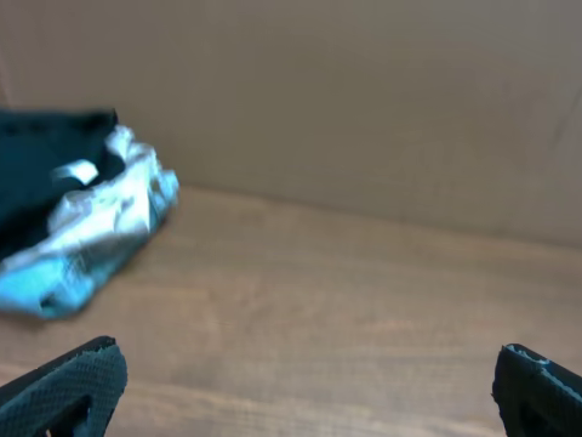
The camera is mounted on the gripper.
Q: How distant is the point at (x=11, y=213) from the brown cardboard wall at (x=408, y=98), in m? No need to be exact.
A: 0.48
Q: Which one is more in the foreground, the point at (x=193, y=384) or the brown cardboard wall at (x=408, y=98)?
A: point at (x=193, y=384)
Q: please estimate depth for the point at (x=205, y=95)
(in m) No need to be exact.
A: 0.57
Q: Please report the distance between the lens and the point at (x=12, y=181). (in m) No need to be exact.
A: 0.38
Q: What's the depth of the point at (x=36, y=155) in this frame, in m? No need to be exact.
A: 0.41
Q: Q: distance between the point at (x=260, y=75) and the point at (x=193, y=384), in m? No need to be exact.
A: 0.40
